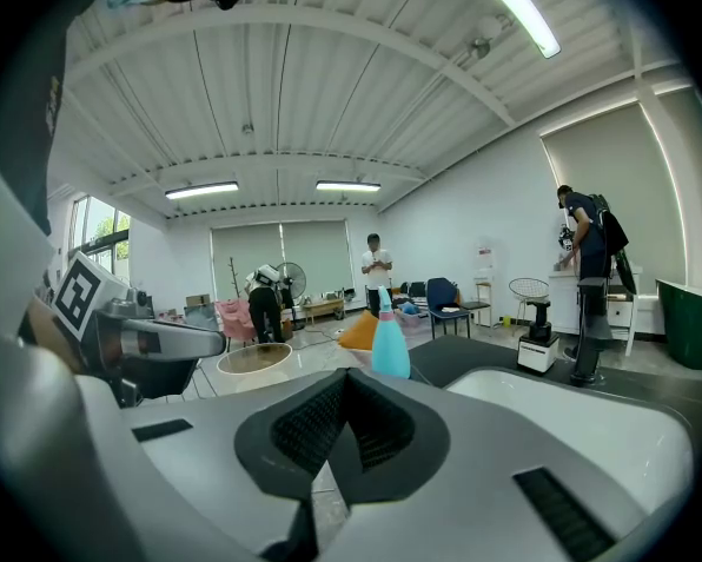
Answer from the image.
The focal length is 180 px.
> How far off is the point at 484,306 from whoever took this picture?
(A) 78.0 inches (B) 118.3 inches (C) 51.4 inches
(A)
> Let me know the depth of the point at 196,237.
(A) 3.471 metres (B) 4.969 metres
(A)
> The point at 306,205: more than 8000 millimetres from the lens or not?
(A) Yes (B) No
(B)
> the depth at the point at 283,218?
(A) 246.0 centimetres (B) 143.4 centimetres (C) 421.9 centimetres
(C)
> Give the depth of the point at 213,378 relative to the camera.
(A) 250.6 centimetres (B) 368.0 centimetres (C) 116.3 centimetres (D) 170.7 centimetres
(D)
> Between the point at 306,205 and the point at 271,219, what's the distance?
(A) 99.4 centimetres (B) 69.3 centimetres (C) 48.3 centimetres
(A)
